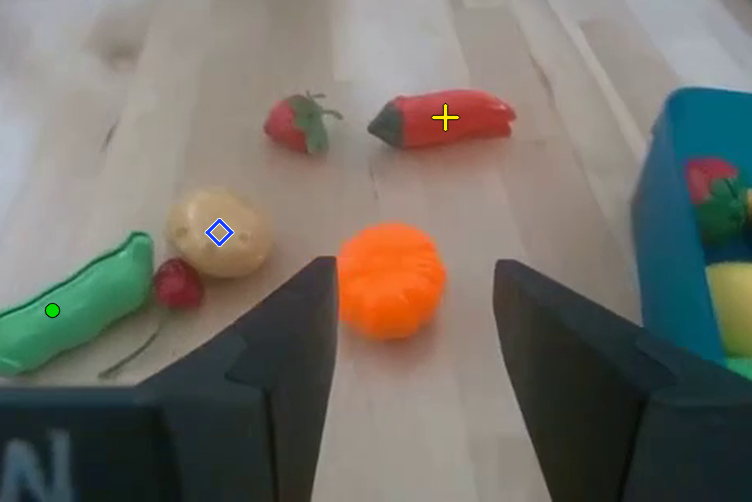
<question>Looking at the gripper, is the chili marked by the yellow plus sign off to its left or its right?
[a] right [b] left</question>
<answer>[a]</answer>
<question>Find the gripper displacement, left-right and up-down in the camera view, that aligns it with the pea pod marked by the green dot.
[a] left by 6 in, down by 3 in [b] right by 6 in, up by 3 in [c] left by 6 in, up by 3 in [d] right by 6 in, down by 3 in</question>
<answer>[a]</answer>
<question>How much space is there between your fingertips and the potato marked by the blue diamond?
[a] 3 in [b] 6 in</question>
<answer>[b]</answer>
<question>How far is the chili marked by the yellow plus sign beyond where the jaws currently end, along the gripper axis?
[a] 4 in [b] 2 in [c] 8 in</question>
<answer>[c]</answer>
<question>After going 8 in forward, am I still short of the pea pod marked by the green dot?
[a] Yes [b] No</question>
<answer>[b]</answer>
